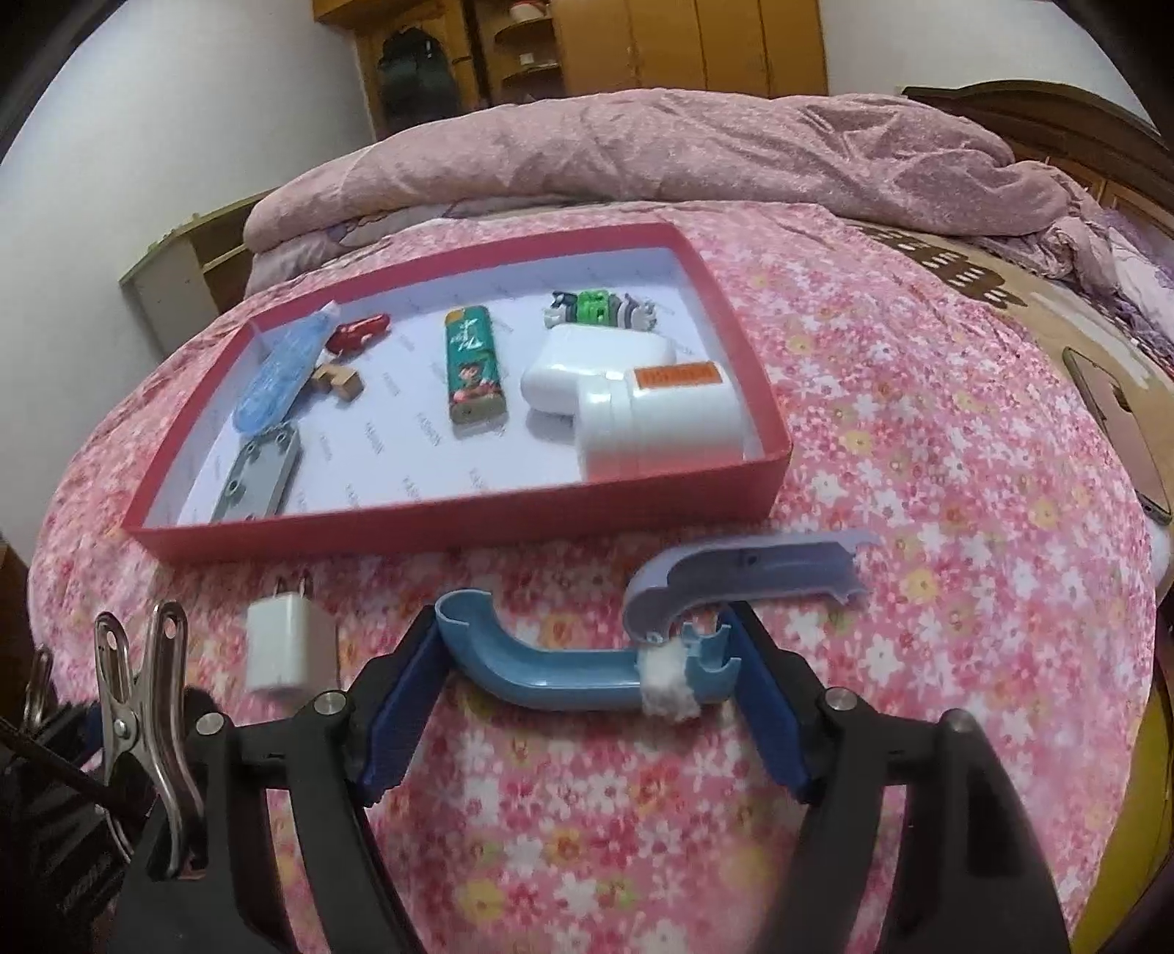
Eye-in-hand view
Q: The length of the white bottle seen at (642, 422) is what? A rough figure will do.
A: roughly 4 cm
Q: So how far away from us is the pink quilt seen at (527, 833) in this picture? A rough figure will do.
A: roughly 9 cm
